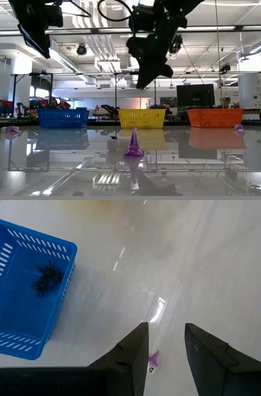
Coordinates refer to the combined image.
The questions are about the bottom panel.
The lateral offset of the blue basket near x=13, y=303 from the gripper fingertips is 21.3 cm to the left.
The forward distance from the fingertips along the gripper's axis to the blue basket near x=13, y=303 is 14.1 cm.
